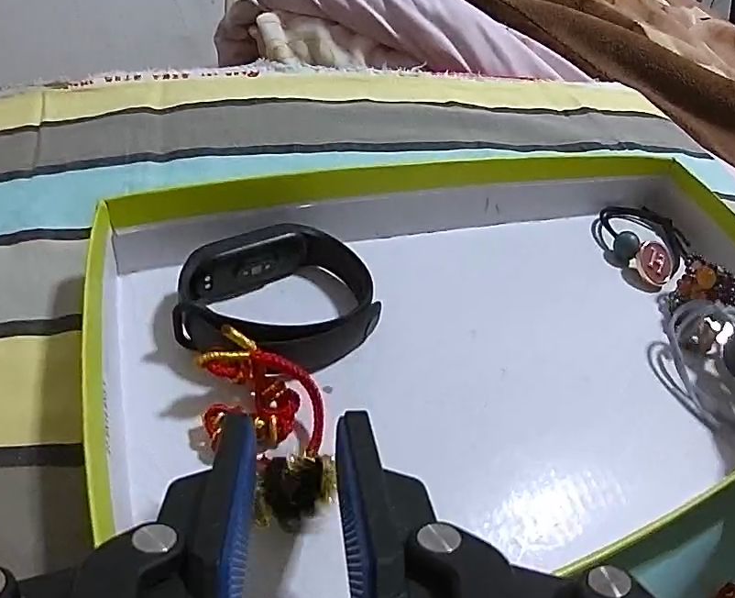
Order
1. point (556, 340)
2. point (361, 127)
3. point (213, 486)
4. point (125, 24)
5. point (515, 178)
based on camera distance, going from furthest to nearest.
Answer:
1. point (125, 24)
2. point (361, 127)
3. point (515, 178)
4. point (556, 340)
5. point (213, 486)

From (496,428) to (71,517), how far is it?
0.415 ft

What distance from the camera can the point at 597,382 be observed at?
189 millimetres

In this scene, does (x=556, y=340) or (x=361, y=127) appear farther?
(x=361, y=127)

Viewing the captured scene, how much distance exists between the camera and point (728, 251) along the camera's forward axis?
9.43 inches

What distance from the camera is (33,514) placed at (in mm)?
125

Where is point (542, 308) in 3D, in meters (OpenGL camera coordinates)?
(0.068, -0.004, -0.211)

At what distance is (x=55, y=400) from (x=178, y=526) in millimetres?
100

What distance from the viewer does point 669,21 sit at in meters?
0.780

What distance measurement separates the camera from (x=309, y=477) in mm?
135

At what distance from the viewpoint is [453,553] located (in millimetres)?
75

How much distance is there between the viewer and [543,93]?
0.369 metres

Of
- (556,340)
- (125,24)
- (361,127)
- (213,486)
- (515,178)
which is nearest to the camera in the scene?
(213,486)

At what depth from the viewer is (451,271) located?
21.8cm

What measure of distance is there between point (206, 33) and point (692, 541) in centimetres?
137.8

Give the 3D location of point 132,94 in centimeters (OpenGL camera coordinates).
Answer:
(-13.5, 12.1, -29.5)

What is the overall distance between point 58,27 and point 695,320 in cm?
120.1

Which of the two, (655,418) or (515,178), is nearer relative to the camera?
(655,418)

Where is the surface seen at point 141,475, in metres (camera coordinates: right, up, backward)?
(-0.060, -0.049, -0.139)

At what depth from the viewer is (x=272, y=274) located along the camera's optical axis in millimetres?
196

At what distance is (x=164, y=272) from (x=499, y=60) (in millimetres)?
419

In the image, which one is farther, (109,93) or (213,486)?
(109,93)

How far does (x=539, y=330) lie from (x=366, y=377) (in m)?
0.070
